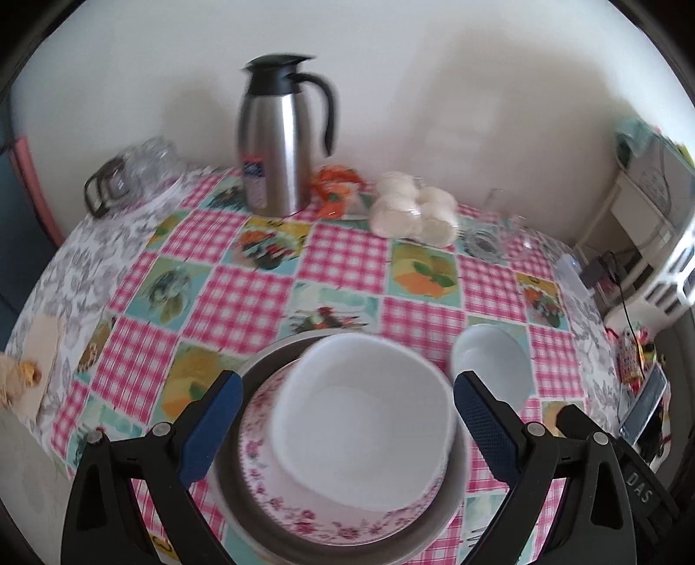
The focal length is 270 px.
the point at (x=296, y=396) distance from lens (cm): 16
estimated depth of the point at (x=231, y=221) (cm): 42
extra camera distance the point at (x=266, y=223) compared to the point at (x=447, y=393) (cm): 26
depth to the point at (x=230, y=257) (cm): 37
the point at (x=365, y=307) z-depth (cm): 35
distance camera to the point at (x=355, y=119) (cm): 46
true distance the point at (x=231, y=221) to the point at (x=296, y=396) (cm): 37
